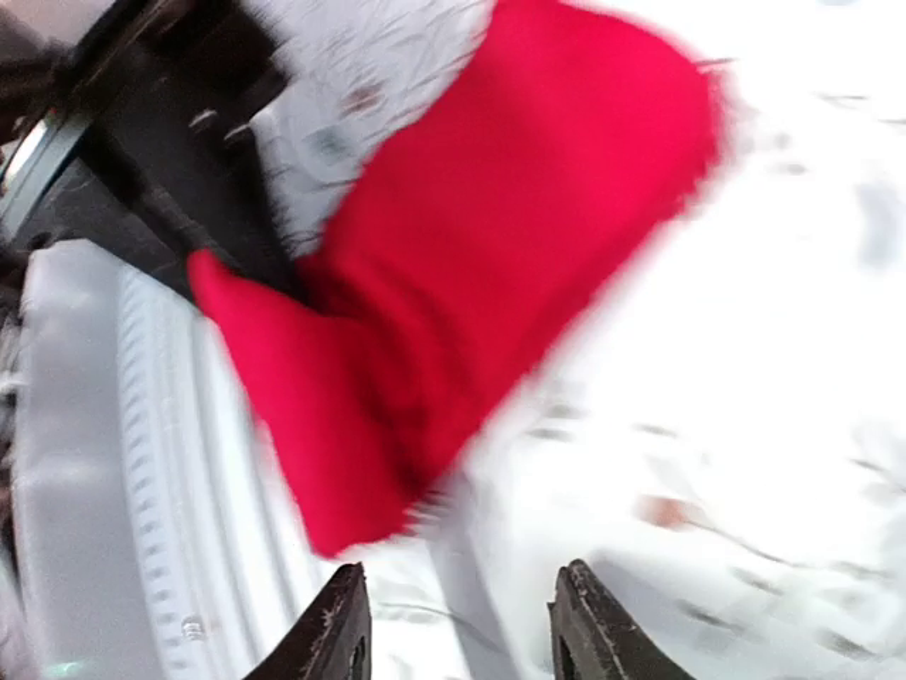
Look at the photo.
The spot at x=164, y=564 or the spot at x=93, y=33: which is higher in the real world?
It's the spot at x=93, y=33.

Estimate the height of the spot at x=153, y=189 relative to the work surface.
Its height is 6.6 centimetres.

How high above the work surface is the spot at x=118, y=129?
Its height is 8.0 centimetres.

